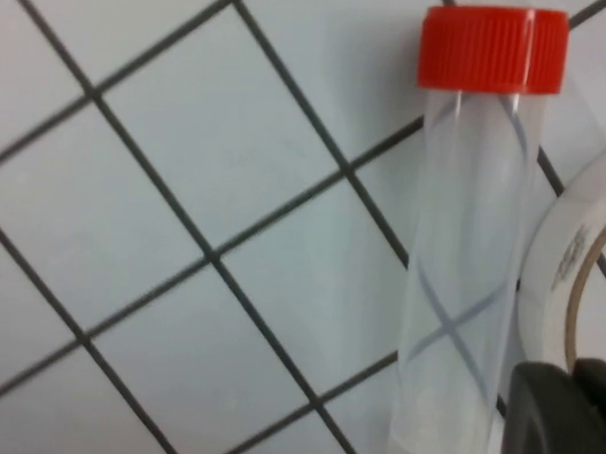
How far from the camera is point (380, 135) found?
0.17m

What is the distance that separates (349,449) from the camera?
0.18 m

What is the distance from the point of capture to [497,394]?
0.18 metres

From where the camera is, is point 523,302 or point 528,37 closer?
point 528,37

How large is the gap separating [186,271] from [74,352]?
0.04 metres

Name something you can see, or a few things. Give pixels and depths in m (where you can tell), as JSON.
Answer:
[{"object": "clear test tube", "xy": [465, 267]}, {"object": "red cap", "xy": [491, 49], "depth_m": 0.136}]

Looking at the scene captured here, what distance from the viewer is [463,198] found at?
16.4 centimetres

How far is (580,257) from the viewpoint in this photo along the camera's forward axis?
0.16 m

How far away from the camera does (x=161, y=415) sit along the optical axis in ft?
0.61

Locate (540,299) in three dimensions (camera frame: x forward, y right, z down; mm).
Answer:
(166, 56, 17)

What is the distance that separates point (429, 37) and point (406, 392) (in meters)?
0.09

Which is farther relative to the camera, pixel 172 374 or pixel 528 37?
pixel 172 374

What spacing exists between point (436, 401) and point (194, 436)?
64 mm

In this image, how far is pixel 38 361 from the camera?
0.18 m

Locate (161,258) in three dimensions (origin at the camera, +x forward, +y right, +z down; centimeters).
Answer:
(17.6, -3.6, 0.8)

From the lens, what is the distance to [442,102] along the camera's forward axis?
0.508ft

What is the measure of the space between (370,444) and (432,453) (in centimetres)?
1.6

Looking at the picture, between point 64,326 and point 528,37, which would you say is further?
point 64,326
